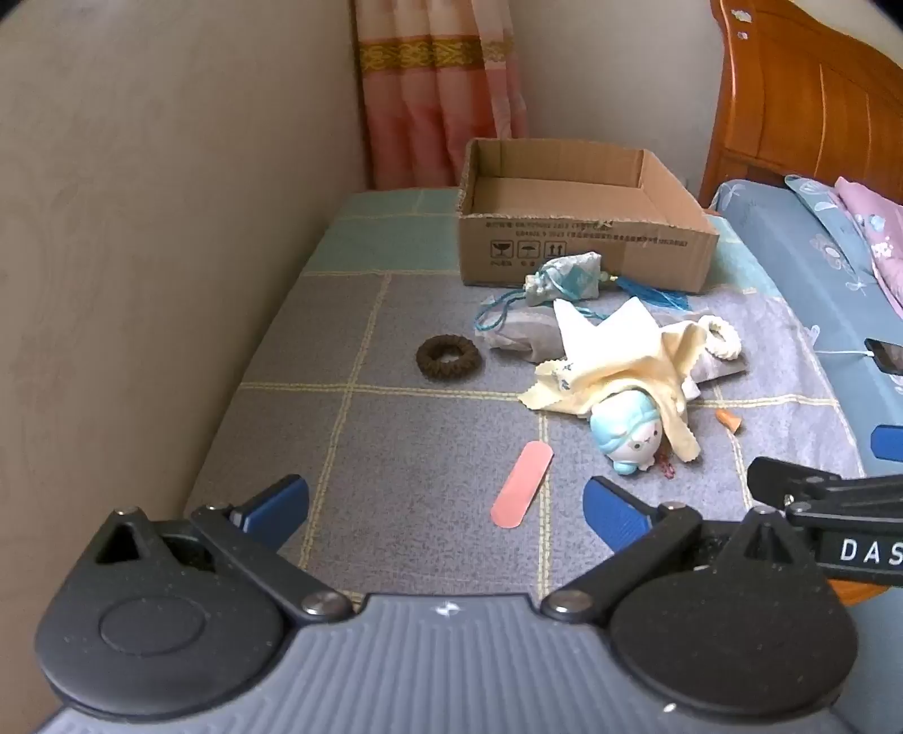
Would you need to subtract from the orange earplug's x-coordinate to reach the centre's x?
Yes.

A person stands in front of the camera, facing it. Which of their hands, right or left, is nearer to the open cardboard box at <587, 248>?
Left.

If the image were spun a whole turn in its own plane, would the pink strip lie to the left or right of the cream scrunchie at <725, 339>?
Left.

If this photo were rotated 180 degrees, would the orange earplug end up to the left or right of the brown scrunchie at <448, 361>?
Left.

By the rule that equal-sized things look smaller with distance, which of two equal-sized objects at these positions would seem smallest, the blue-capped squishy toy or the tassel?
The tassel.

